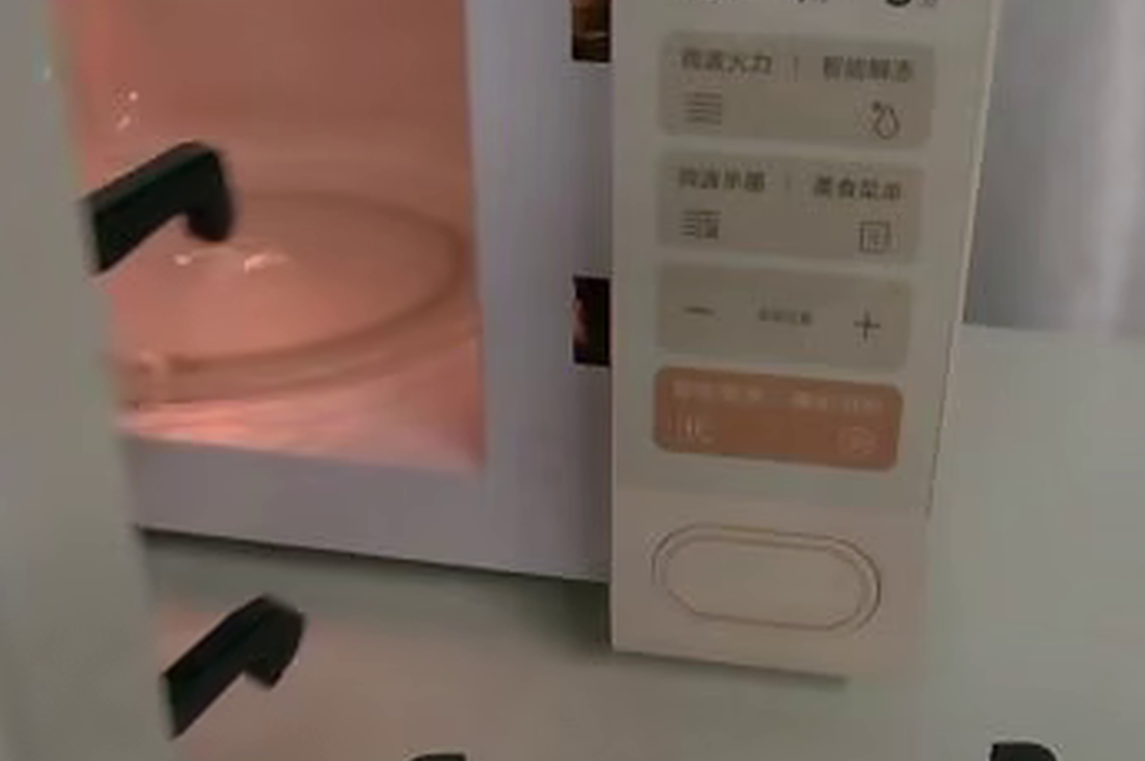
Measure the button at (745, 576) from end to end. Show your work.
Physical size ≈ 5.7 cm
Endpoints: (652, 566), (879, 591)
Size in pixels = sqrt((879 - 652)^2 + (591 - 566)^2) = 228 px
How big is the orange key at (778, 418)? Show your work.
Physical size ≈ 5.7 cm
Endpoints: (657, 407), (897, 430)
Size in pixels = sqrt((897 - 657)^2 + (430 - 407)^2) = 241 px
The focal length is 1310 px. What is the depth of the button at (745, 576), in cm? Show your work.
Distance = focal length * physical size / size in pixels = 1310 * 5.7 / 228 = 32.8 cm
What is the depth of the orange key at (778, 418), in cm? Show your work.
Distance = focal length * physical size / size in pixels = 1310 * 5.7 / 241 = 31.0 cm
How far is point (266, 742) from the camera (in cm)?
33.2
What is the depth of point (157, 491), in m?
0.379
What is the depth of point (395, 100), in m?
0.619
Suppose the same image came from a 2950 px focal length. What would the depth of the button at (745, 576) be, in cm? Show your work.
Distance = focal length * physical size / size in pixels = 2950 * 5.7 / 228 = 73.8 cm
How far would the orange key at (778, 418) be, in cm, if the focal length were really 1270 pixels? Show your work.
Distance = focal length * physical size / size in pixels = 1270 * 5.7 / 241 = 30.0 cm
